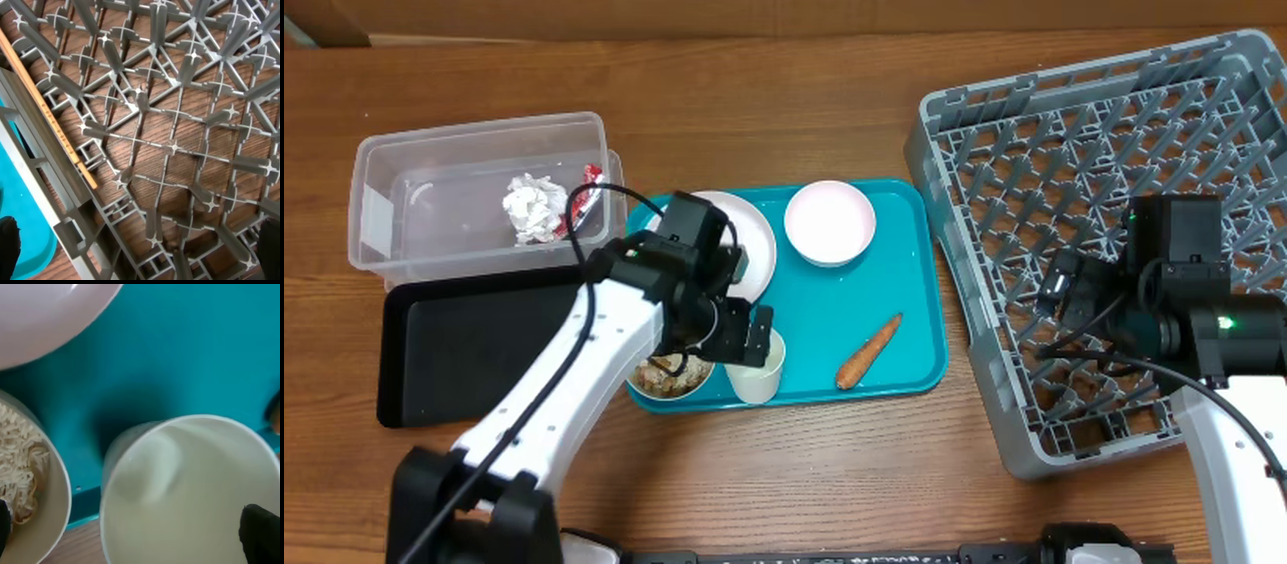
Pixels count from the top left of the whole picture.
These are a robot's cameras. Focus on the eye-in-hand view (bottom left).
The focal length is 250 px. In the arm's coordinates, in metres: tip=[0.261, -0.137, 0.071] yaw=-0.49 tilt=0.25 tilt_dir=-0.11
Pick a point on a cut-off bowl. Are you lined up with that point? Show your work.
Cut-off bowl: pixel (61, 498)
Spot straight below the gripper: (96, 433)
Error right in the image ≈ -0.025 m
Error up in the image ≈ -0.021 m
Image right, in the arm's axes = (cos(yaw), sin(yaw)) = (cos(-0.49), sin(-0.49)) = (0.882, -0.471)
Image up, in the arm's axes = (-sin(yaw), cos(yaw)) = (0.471, 0.882)
Move = error right · image right + error up · image up = -0.025 · (0.882, -0.471) + (-0.021) · (0.471, 0.882) = (-0.032, -0.007) m
Target = tip + move = (0.261, -0.137) + (-0.032, -0.007) = (0.229, -0.144) m
Length of the move = √((-0.032)² + (-0.007)²) = 0.033 m
Lined up (within 0.02 m)? 0.033 ≥ 0.02, so no
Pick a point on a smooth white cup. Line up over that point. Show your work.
Smooth white cup: pixel (188, 478)
Spot straight below the gripper: (96, 433)
Error right in the image ≈ 0.058 m
Error up in the image ≈ -0.028 m
Image right, in the arm's axes = (cos(yaw), sin(yaw)) = (cos(-0.49), sin(-0.49)) = (0.882, -0.471)
Image up, in the arm's axes = (-sin(yaw), cos(yaw)) = (0.471, 0.882)
Move = error right · image right + error up · image up = 0.058 · (0.882, -0.471) + (-0.028) · (0.471, 0.882) = (0.038, -0.052) m
Target = tip + move = (0.261, -0.137) + (0.038, -0.052) = (0.299, -0.189) m
Length of the move = √(0.038² + (-0.052)²) = 0.064 m
Already lined up (within 0.02 m)? 0.064 ≥ 0.02, so no
